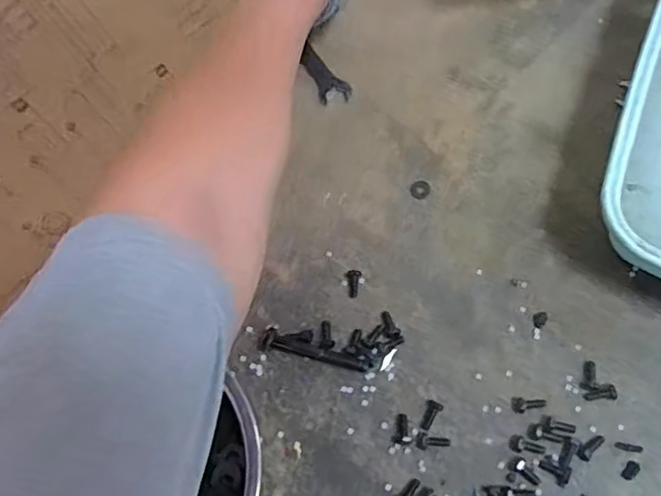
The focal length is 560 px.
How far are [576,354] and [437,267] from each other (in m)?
0.119

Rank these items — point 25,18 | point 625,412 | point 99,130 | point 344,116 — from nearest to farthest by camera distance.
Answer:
point 625,412 < point 25,18 < point 99,130 < point 344,116

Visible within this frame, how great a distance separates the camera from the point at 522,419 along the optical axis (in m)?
0.357

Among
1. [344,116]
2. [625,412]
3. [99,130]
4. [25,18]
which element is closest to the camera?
[625,412]

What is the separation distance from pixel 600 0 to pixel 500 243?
0.272 m

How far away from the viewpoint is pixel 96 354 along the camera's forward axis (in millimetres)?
218

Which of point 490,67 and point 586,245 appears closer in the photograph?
point 586,245

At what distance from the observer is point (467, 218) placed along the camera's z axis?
1.399 feet

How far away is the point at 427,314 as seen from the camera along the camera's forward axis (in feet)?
1.318

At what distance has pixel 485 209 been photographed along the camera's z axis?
1.397ft

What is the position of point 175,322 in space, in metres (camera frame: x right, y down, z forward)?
(-0.059, 0.030, 0.236)

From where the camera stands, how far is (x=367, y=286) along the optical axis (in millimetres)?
417

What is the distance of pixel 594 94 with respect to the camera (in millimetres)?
456

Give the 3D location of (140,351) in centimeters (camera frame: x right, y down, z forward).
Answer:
(-6.8, 3.9, 22.4)

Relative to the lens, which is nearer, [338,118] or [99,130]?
[99,130]

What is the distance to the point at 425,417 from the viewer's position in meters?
0.372

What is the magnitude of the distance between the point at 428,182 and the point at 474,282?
0.304ft

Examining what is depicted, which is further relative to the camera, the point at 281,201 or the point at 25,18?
the point at 281,201

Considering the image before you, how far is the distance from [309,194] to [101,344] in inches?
10.11

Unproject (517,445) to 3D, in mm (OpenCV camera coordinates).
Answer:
(126, 132, 351)

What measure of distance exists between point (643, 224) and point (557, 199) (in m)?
0.067

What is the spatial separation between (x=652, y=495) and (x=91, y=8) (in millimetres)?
479

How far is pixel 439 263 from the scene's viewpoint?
41.7cm
